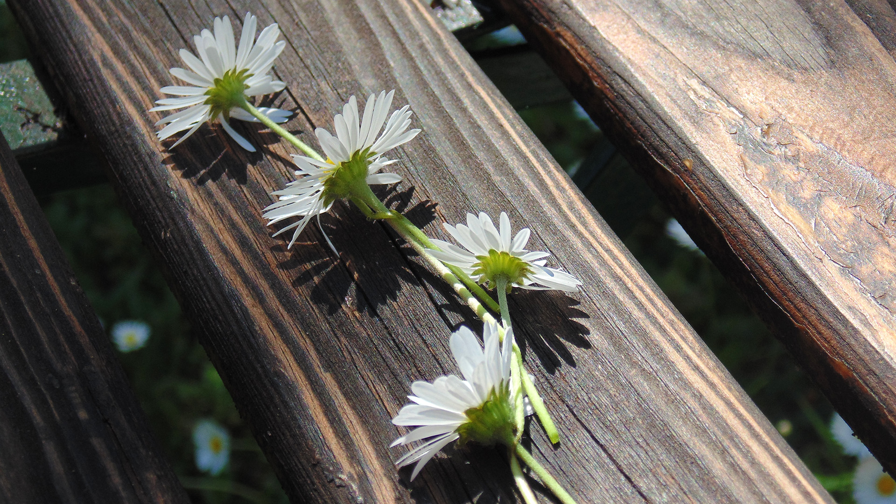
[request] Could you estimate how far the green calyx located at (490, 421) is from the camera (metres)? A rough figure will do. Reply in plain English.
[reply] The camera sees the green calyx located at (490, 421) at a depth of 0.12 m.
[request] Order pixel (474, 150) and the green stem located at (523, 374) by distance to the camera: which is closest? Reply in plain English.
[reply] The nearer to the camera, of pixel (474, 150) and the green stem located at (523, 374), is the green stem located at (523, 374).
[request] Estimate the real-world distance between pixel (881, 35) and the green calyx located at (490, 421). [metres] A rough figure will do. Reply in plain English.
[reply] The distance from pixel (881, 35) to the green calyx located at (490, 421) is 0.11 m.
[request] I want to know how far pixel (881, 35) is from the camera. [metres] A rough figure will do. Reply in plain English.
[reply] The camera depth at pixel (881, 35) is 0.16 m.
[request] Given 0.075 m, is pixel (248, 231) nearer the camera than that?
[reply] No
